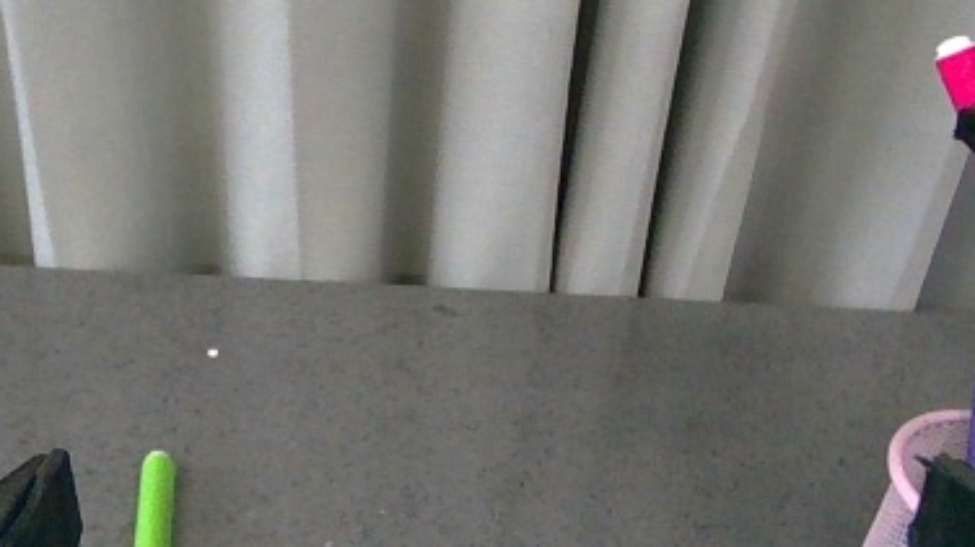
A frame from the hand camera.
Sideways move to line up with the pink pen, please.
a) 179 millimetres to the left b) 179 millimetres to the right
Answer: b)
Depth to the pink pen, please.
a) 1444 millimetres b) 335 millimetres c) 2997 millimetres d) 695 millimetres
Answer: b)
